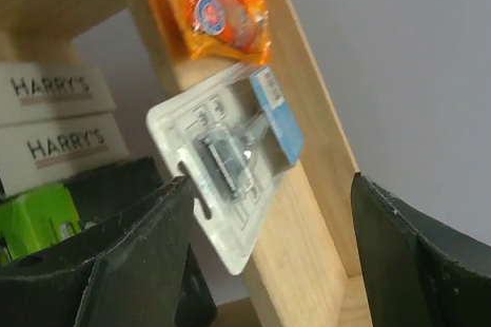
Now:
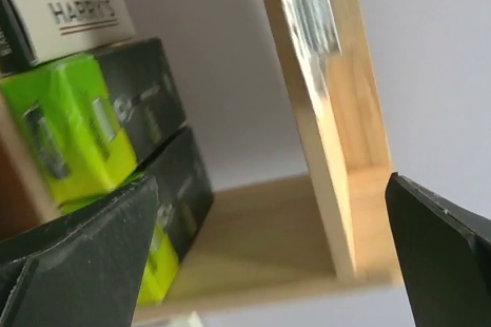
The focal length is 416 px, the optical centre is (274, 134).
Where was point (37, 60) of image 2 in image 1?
[6, 194]
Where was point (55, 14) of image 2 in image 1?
[32, 150]
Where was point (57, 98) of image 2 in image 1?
[17, 228]
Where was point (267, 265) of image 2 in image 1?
out of view
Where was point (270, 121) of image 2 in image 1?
hidden
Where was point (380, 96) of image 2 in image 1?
hidden
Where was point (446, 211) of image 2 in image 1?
on the gripper
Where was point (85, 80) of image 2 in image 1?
[50, 207]
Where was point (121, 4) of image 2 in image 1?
[114, 131]
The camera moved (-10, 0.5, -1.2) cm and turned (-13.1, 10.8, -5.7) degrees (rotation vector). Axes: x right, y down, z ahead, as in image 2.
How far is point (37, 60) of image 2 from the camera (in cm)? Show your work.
In image 1: (6, 194)
Lens distortion: small
With the camera's turn undone = (6, 194) rotated by (13.1, -10.8, 5.7) degrees = (-123, 65)
Disparity in x = -123 - 37 = -160 px
Pixels from centre = -123 - 274 = -397 px
Depth = (focal length * move right - pixels from centre * move ahead) / disparity = (416 * (-10) - (-397) * (-1.2)) / (-160) = (-4160 - 476.4) / (-160) = -4636.4 / (-160) = 29.0 cm
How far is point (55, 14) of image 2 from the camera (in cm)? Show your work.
In image 1: (32, 150)
Lens distortion: small
With the camera's turn undone = (32, 150) rotated by (13.1, -10.8, 5.7) degrees = (-92, 16)
Disparity in x = -92 - 55 = -147 px
Pixels from centre = -92 - 274 = -366 px
Depth = (focal length * move right - pixels from centre * move ahead) / disparity = (416 * (-10) - (-366) * (-1.2)) / (-147) = (-4160 - 439.2) / (-147) = -4599.2 / (-147) = 31.3 cm
